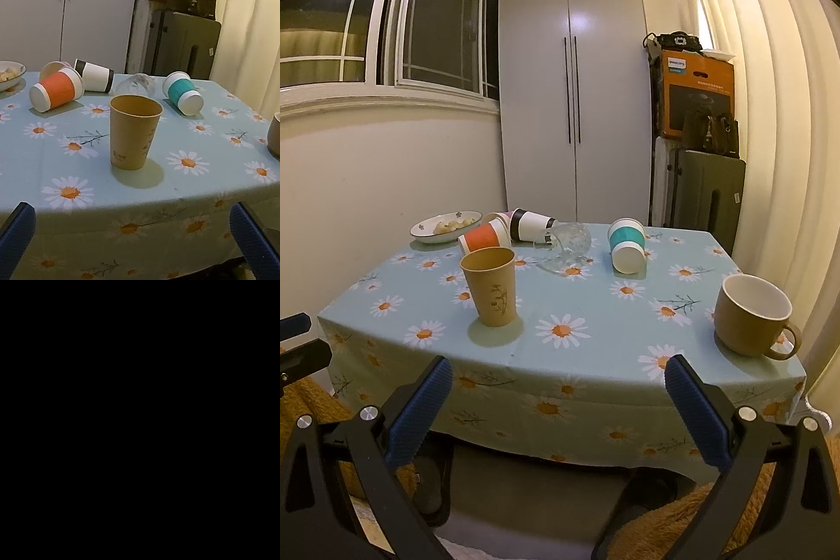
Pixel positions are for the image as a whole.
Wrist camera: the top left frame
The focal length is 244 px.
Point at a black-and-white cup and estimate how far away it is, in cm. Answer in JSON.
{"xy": [94, 75], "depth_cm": 53.4}
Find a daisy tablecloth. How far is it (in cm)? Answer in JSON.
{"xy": [7, 149], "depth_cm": 32.9}
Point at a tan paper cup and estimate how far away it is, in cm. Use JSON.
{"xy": [134, 132], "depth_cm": 30.0}
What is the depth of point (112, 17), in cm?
164.1
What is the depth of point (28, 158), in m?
0.321
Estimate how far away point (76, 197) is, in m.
0.275
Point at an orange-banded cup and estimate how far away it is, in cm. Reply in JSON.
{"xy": [54, 92], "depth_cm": 43.0}
